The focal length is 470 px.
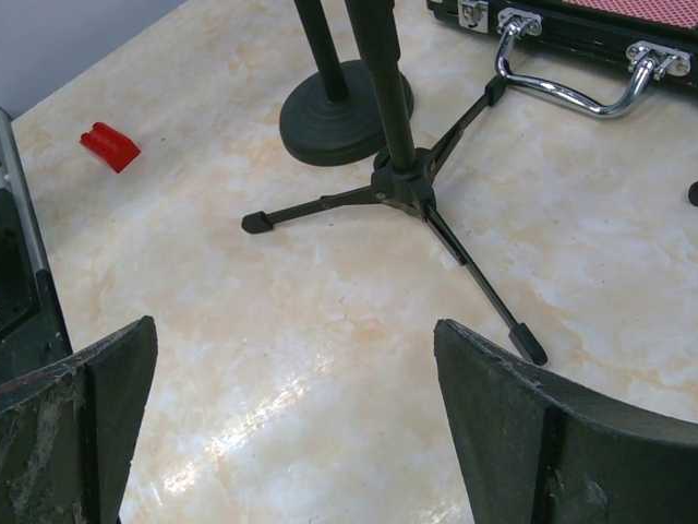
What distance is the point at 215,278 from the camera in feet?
1.09

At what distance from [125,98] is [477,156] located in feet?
1.31

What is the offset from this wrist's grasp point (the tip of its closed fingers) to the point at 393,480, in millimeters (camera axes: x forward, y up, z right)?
(84, -85, 38)

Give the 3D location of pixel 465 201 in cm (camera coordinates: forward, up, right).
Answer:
(31.2, 3.9, 7.4)

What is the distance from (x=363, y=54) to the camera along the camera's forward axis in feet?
0.70

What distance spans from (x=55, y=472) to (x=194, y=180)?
343 millimetres

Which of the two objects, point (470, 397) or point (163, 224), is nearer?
point (470, 397)

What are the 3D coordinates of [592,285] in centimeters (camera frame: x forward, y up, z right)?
(26.0, -1.3, 12.8)

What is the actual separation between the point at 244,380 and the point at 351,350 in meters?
0.07

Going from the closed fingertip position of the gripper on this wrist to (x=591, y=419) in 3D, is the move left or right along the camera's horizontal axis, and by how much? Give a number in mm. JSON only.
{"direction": "right", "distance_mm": 55}

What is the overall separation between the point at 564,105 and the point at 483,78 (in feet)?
0.22

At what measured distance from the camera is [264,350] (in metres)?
0.29

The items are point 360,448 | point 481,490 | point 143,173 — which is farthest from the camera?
point 143,173

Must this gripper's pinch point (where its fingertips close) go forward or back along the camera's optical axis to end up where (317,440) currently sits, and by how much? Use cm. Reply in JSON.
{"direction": "forward", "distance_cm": 10.4}

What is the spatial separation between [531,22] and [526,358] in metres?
0.23

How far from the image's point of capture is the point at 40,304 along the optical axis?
36.3cm

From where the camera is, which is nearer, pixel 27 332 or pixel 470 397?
pixel 470 397

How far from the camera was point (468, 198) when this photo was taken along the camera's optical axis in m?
0.31

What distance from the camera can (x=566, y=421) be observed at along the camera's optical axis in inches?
3.09

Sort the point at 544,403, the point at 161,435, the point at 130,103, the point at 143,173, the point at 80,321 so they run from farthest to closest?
the point at 130,103 > the point at 143,173 > the point at 80,321 > the point at 161,435 > the point at 544,403

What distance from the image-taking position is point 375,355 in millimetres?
270

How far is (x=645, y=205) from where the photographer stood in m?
0.28

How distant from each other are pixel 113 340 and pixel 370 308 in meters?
0.19

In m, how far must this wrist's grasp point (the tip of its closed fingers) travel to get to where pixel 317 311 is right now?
0.15

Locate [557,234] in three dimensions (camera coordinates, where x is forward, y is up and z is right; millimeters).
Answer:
(282, 16, 119)

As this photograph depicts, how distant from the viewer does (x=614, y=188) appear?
0.29m

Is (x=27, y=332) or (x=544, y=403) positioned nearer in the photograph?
(x=544, y=403)
